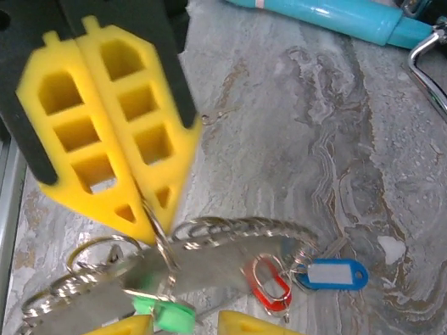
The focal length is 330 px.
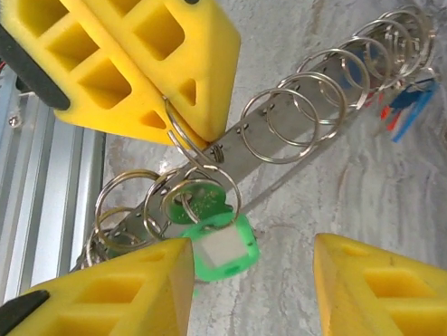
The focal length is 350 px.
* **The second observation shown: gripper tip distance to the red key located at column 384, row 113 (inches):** 8
